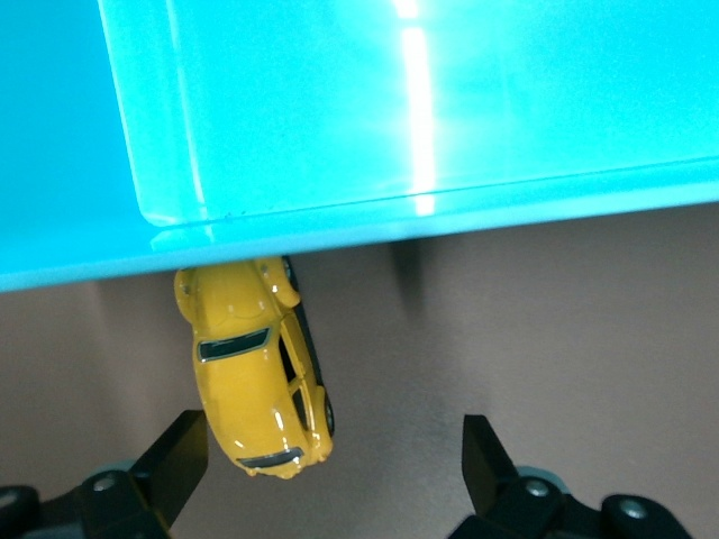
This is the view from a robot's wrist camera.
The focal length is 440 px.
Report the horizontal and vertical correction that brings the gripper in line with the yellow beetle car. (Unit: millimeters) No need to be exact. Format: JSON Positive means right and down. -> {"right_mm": -28, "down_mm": -12}
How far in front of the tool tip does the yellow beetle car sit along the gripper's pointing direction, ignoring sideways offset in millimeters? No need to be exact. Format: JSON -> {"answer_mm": 7}
